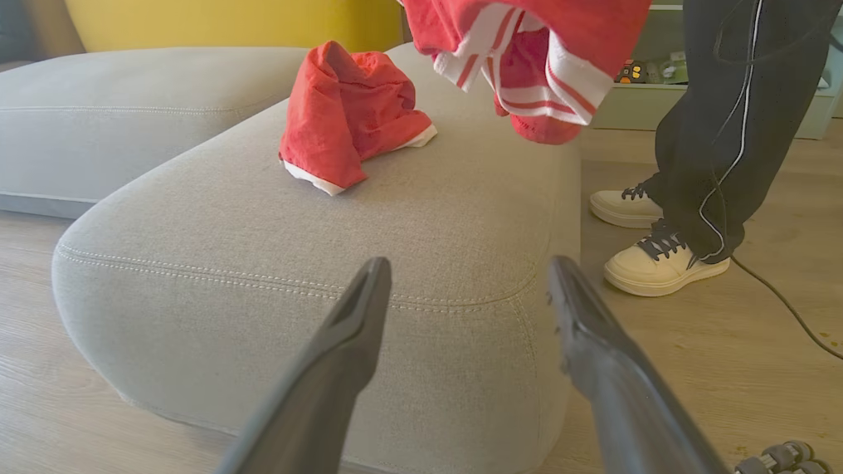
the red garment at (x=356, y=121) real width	15 cm
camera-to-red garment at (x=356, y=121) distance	44 cm
